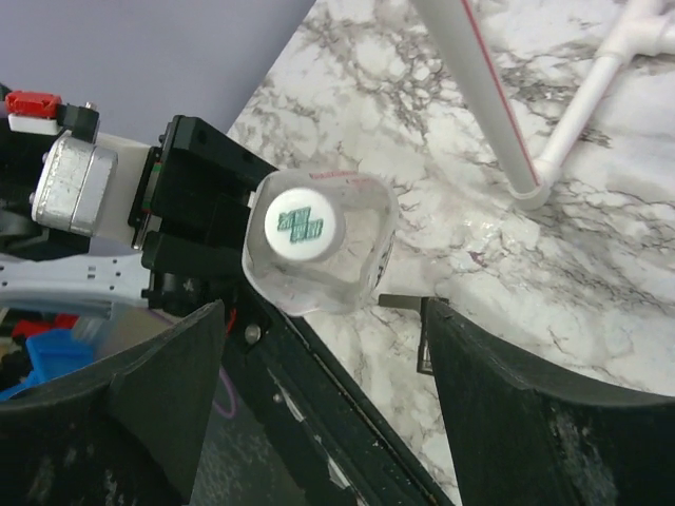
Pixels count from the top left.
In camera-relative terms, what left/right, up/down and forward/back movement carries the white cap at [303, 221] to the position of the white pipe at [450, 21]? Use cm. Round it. 7 right, 10 up, 4 forward
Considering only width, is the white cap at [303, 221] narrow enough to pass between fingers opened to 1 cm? no
